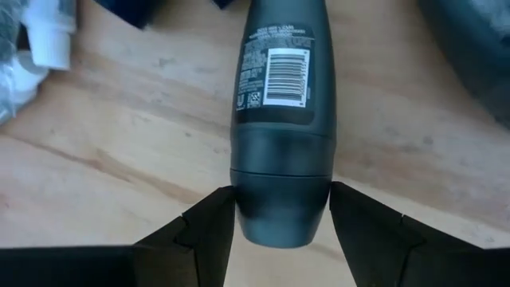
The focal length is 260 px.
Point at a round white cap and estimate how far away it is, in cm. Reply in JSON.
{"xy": [50, 41], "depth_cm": 13.4}
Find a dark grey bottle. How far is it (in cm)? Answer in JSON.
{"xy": [284, 112], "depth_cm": 9.7}
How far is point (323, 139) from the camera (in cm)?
10.0
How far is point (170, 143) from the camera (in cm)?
14.9
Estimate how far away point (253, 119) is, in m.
0.100
